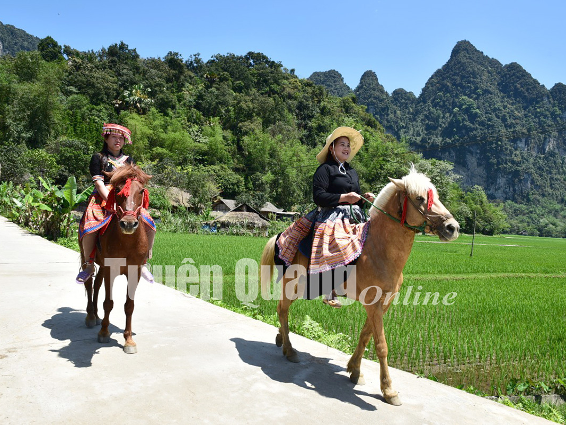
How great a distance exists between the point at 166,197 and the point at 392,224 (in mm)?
32180

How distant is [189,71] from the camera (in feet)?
210

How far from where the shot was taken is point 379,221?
3.23m

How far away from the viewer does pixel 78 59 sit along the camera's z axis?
55.2m

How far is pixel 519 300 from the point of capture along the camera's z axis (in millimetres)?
8410

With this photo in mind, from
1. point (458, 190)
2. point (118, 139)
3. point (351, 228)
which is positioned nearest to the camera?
point (351, 228)

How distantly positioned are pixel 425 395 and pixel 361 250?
1236mm

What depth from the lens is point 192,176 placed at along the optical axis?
38.5m

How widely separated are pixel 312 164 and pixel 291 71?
36.9 meters

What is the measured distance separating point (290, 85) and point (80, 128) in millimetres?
36468

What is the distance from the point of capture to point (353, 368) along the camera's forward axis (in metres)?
3.36

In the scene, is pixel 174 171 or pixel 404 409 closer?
pixel 404 409

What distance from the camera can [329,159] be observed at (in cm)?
376

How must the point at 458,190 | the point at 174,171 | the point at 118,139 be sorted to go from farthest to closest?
the point at 458,190 > the point at 174,171 > the point at 118,139

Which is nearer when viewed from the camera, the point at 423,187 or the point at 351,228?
the point at 423,187

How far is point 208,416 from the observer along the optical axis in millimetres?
2503

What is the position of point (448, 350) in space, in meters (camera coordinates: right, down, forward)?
(2.01, 1.68, 4.81)

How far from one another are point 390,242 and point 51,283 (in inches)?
218

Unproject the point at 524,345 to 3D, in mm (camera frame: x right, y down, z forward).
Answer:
(3055, 1683, 5009)

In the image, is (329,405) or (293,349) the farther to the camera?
(293,349)

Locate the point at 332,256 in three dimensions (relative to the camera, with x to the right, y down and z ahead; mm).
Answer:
(404, 362, 3248)

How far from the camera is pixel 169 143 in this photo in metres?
48.0

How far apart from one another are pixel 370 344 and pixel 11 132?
43258 millimetres
